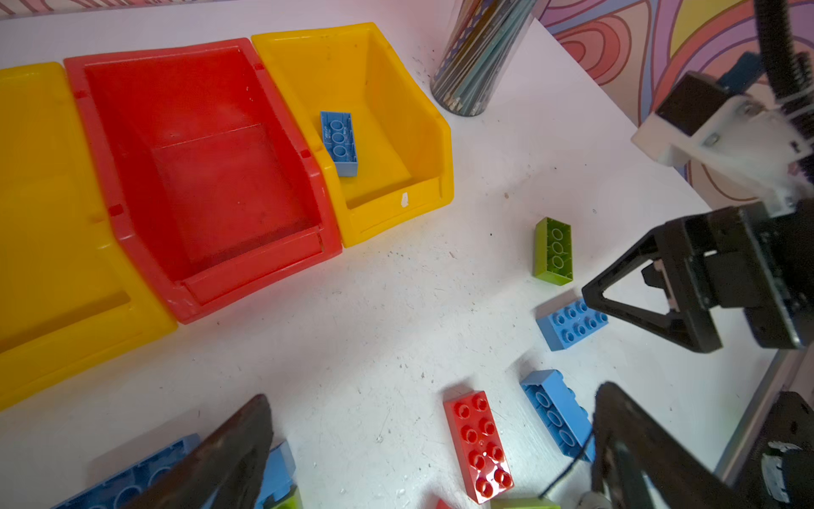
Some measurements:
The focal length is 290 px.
A case fits the red container at [213, 184] snugly. Would there be room to spare if the green brick at [552, 232] were put in it instead?
1: yes
2: no
1
Which would you need a smaller bag to carry, the green brick at [552, 232] or the yellow container at [335, 69]?
1: the yellow container
2: the green brick
2
Suppose two grippers wait at opposite side edges of the image. Which one, right or left, has the longer reach to the red container at [213, 184]?
1: left
2: right
2
Sliding the camera sideways to centre the blue brick at [572, 322], which way should it move, right or left?
1: left
2: right
2
